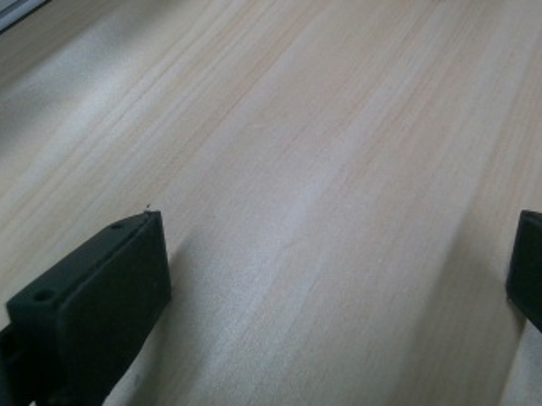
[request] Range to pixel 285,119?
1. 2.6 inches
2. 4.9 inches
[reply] 2
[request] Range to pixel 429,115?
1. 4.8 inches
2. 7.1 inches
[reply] 1
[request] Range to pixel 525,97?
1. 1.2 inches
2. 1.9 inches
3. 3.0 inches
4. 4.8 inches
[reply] 4
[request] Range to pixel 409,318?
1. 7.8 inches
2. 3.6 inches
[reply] 2
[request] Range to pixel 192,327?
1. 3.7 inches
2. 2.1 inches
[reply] 1
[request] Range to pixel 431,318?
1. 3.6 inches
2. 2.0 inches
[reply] 1
